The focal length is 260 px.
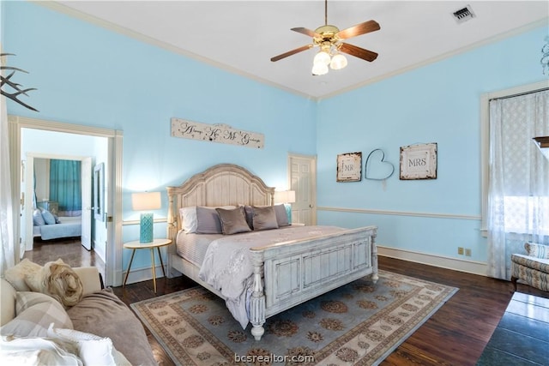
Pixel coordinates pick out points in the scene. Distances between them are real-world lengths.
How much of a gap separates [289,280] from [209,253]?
94 centimetres

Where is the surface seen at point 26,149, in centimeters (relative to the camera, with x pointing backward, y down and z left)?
(-542, -70, 516)

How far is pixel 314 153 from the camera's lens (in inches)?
239

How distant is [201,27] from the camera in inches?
137

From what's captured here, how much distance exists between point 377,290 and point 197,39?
4182 mm

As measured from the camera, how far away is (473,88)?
3.87 m

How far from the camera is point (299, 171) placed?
5.81 meters

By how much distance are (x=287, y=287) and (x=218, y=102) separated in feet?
10.7

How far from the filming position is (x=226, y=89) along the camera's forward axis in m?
4.54

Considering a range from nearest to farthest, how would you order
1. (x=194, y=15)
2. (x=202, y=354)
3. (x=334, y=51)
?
1. (x=202, y=354)
2. (x=194, y=15)
3. (x=334, y=51)

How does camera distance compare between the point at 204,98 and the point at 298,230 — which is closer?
the point at 298,230

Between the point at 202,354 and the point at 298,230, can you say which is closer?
the point at 202,354

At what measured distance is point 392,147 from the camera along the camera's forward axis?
477 cm

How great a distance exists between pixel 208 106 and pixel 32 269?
322cm

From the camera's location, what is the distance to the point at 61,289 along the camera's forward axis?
1.74 meters

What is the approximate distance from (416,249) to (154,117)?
4.68m

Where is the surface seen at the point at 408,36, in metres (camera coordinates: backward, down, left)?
(-3.65, -2.05, -1.88)

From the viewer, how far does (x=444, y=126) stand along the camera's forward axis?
4137mm

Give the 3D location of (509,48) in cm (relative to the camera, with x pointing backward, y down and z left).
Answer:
(-358, -185, -322)

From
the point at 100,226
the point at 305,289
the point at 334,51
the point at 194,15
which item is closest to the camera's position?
the point at 305,289

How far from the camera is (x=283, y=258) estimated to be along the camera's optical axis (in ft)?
8.08

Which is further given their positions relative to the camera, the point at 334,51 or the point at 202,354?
the point at 334,51

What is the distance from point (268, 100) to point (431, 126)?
2918 millimetres
